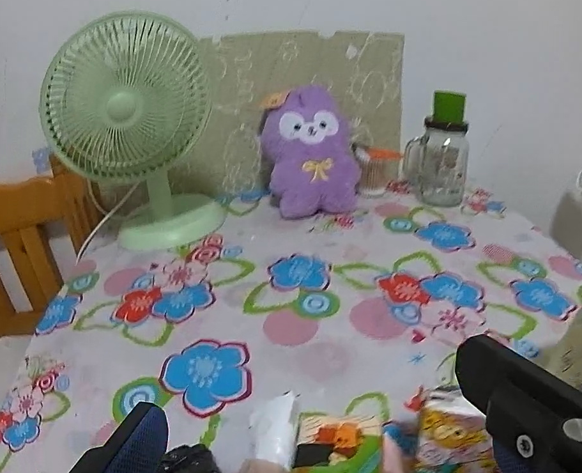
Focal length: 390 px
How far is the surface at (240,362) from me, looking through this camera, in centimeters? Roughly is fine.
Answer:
About 33 centimeters.
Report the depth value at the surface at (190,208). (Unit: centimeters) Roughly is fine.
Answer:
About 59 centimeters.
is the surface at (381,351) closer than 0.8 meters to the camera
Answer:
Yep.
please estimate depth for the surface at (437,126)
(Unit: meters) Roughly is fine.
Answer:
About 0.56 meters.
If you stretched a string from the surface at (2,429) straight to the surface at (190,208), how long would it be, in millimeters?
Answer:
About 410 millimeters.
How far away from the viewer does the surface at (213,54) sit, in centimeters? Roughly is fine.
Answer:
About 59 centimeters.
